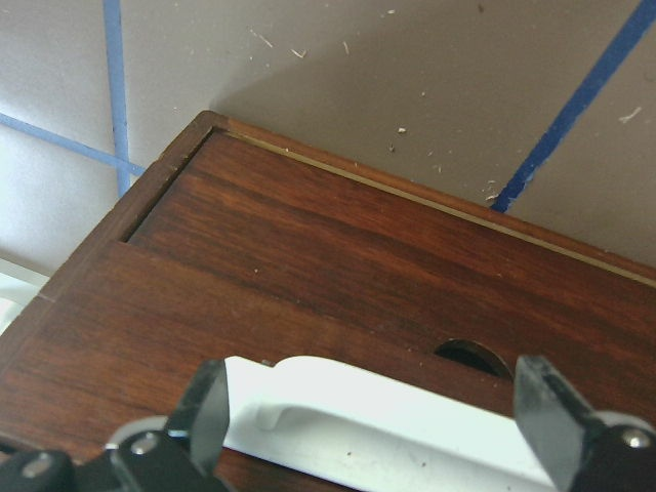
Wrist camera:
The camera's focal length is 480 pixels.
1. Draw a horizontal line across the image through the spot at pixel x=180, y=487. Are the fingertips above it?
Yes.
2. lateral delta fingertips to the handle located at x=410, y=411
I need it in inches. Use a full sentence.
For the fingers to line up with the handle located at x=410, y=411, the hand should shift 0.6 inches to the right.
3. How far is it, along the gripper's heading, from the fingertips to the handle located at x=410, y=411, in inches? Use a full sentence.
The forward offset of the handle located at x=410, y=411 from the gripper's fingertips along the approach axis is 0.3 inches.
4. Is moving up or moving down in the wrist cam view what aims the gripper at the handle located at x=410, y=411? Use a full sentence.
To point straight at the handle located at x=410, y=411, the robot's hand shifts in its camera picture down.
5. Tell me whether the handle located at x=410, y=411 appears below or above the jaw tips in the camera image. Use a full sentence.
The handle located at x=410, y=411 appears below the jaw tips in the camera image.
